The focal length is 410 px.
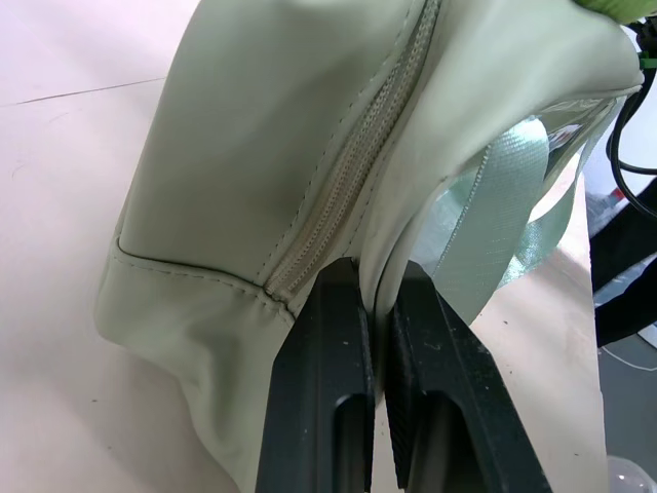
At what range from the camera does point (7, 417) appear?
12.7 cm

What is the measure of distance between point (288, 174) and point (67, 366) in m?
0.111

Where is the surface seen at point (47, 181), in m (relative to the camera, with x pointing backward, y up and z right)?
(-0.198, 0.032, -0.139)

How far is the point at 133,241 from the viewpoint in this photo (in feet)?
0.359

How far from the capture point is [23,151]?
0.205 meters

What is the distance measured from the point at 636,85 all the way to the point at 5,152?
0.853ft

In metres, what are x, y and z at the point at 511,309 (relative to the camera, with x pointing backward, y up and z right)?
(-0.278, -0.043, 0.125)

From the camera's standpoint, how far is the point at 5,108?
0.223 metres

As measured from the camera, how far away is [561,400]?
0.234 metres

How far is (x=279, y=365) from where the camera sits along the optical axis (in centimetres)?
6.3

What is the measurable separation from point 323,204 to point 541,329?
242 mm

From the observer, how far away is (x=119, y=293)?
12.2 centimetres

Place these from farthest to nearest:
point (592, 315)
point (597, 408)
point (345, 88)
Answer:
point (592, 315), point (597, 408), point (345, 88)

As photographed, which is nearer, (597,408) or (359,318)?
(359,318)

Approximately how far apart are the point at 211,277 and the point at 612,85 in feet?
0.367

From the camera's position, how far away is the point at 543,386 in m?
0.237

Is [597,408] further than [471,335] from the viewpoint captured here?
Yes

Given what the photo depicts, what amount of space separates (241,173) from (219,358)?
61 millimetres

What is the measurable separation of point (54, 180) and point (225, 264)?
5.71 inches

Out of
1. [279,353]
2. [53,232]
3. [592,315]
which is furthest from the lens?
[592,315]

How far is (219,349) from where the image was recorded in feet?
0.408

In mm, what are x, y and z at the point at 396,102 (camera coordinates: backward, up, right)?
(-83, 30, 14)

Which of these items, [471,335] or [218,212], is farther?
[218,212]
